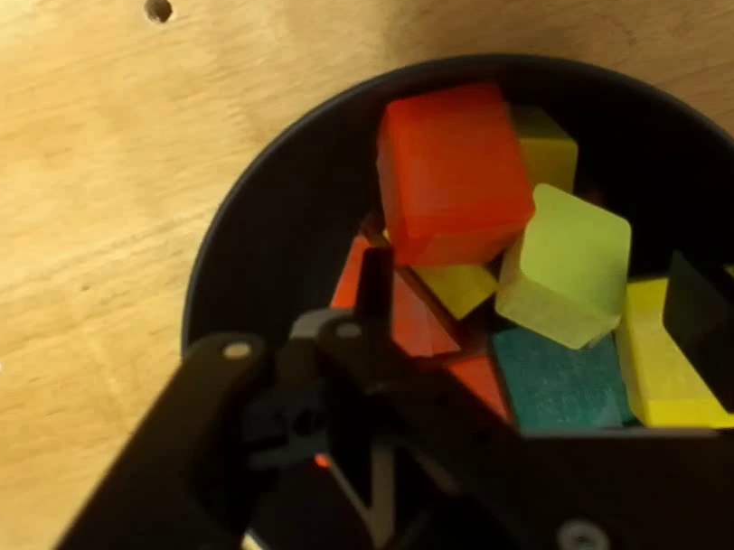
Not the length, the width: how wide is the light yellow block seen at (573, 261)? No need to be exact. Tell me briefly.
Approximately 3 centimetres.
For the red block seen at (458, 172) and the dark green block seen at (564, 379), which is farther from the camera? Answer in a sentence.
I'd go with the dark green block.
